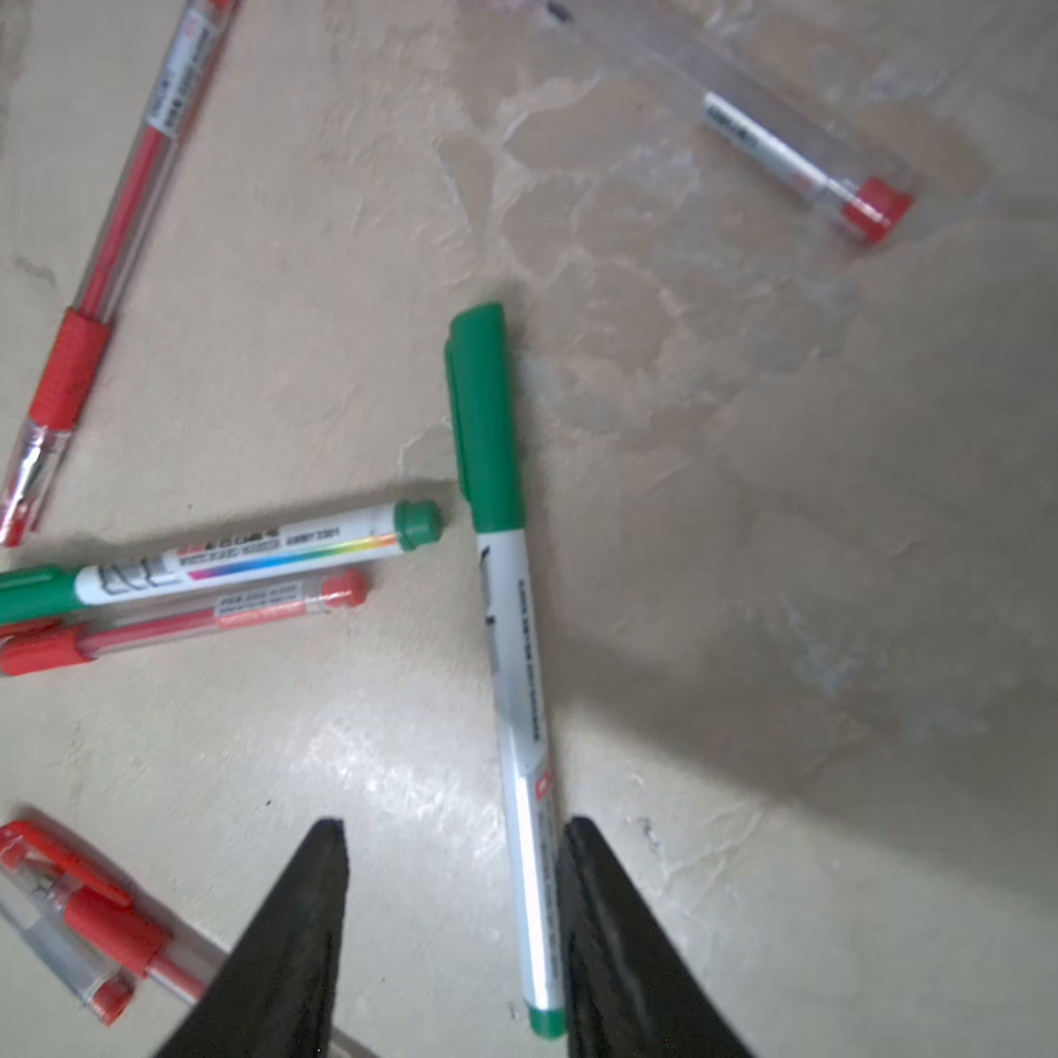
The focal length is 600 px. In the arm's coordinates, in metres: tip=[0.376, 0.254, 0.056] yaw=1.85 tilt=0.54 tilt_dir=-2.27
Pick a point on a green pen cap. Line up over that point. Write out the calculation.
Green pen cap: at (477, 350)
Where the gripper would land: (503, 779)
Gap right in the picture ~ -0.005 m
Gap up in the picture ~ 0.083 m
Picture right, in the arm's axes = (cos(yaw), sin(yaw)) = (cos(1.85), sin(1.85)) = (-0.276, 0.961)
Picture up, in the arm's axes = (-sin(yaw), cos(yaw)) = (-0.961, -0.276)
Move = gap right * picture right + gap up * picture up = -0.005 * (-0.276, 0.961) + 0.083 * (-0.961, -0.276) = (-0.078, -0.028) m
Target = tip + move = (0.376, 0.254) + (-0.078, -0.028) = (0.298, 0.226) m
Distance to move = sqrt((-0.078)**2 + (-0.028)**2) = 0.083 m
Lined up to begin with (within 0.02 m)? 0.083 >= 0.02, so no
